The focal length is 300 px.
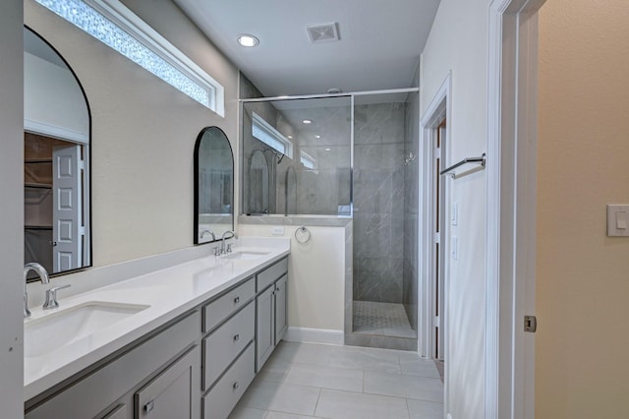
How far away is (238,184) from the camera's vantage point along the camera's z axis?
3035 millimetres

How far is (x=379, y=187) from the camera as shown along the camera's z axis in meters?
3.85

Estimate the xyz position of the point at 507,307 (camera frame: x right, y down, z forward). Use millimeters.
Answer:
(673, 341, 1031)

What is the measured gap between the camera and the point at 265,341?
92.2 inches

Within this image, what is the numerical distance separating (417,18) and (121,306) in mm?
2591

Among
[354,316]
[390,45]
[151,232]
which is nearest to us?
[151,232]

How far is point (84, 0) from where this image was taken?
145cm

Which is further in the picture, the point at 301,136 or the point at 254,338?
the point at 301,136

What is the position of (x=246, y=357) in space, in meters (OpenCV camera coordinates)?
(-0.46, 0.99, 1.98)

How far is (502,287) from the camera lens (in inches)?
40.8

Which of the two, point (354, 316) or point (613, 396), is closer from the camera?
point (613, 396)

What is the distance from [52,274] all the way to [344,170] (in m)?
2.79

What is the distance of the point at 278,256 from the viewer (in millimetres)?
2600

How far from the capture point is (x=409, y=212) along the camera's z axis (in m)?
3.36

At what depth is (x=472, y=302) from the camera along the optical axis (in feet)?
4.51

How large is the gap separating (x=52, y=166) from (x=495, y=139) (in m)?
1.78

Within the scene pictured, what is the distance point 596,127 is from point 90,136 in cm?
215

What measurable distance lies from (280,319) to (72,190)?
1.94m

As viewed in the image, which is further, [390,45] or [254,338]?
[390,45]

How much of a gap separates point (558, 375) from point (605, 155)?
0.82m

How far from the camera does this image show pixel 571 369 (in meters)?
1.09

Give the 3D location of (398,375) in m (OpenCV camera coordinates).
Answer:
(0.67, 1.32, 2.37)

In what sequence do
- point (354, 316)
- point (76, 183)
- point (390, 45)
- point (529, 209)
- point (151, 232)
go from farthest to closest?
point (354, 316)
point (390, 45)
point (151, 232)
point (76, 183)
point (529, 209)
